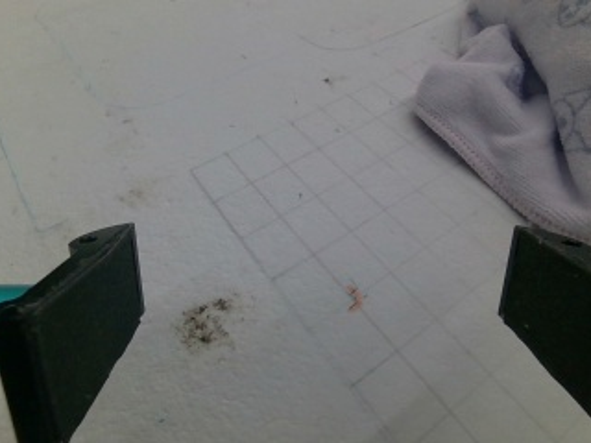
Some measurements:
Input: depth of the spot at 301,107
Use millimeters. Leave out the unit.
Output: 216
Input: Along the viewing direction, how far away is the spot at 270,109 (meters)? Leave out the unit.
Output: 0.215
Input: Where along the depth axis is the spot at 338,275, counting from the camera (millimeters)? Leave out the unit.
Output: 155
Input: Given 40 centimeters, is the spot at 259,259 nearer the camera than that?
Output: yes
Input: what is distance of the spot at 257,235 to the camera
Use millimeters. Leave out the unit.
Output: 166
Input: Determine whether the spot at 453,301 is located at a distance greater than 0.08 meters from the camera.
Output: yes
